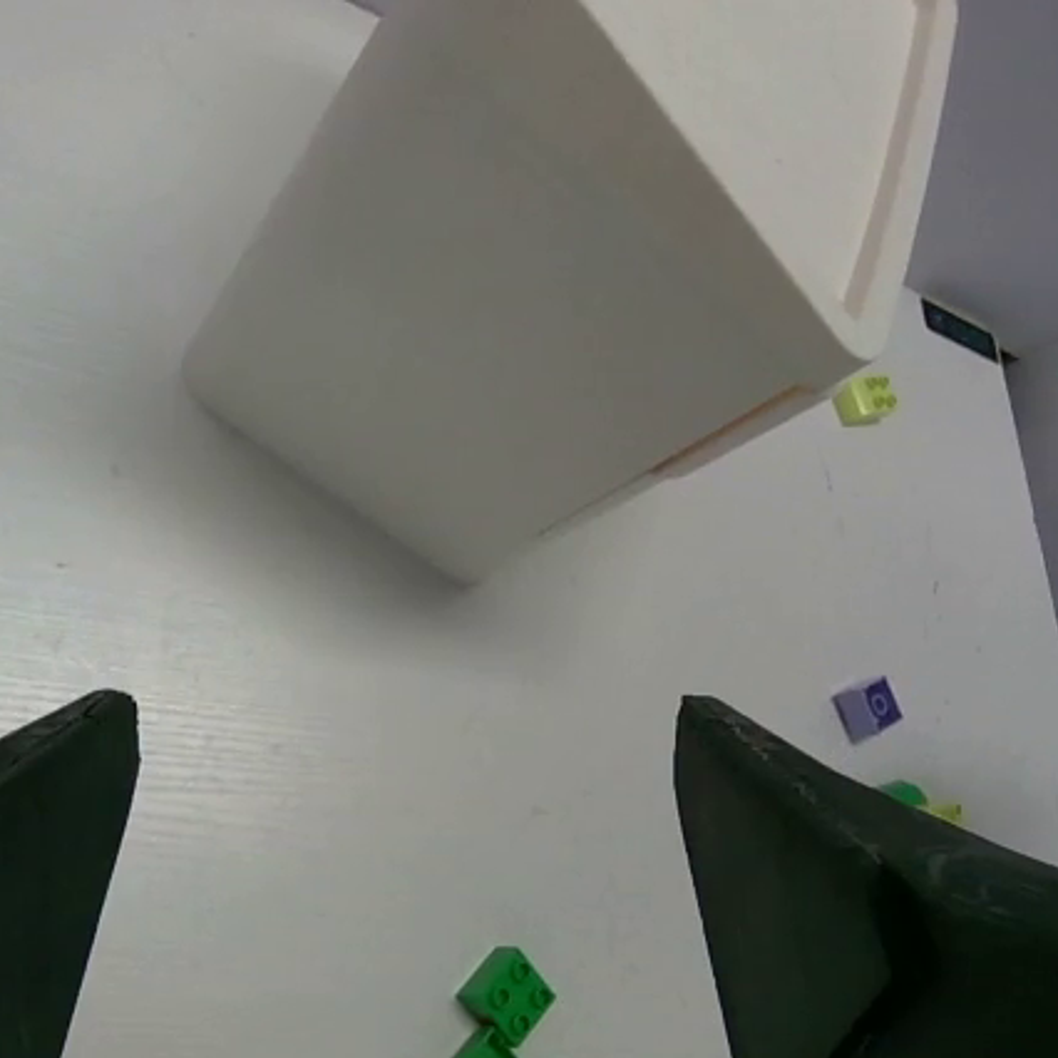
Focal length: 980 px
Quick check: is the dark green lego at pixel (507,994) narrow enough for fingers that open to 70 millimetres? -> Yes
To get to the pale yellow-green lego at pixel (865,398), does the purple lego at pixel (865,706) need to travel up or down in the frame? -> Up
Quick one: is the pale yellow-green lego at pixel (865,398) farther from the lens than the dark green lego at pixel (507,994), or closer? -> Farther
In the wrist camera image, does the dark green lego at pixel (507,994) need to be moved right or left to be at the purple lego at pixel (865,706)? -> Right
To put the pale yellow-green lego at pixel (865,398) where the dark green lego at pixel (507,994) is, should it go right or left in the photo? -> Left
Which vertical direction in the frame gets the purple lego at pixel (865,706) over to the dark green lego at pixel (507,994)? -> Down
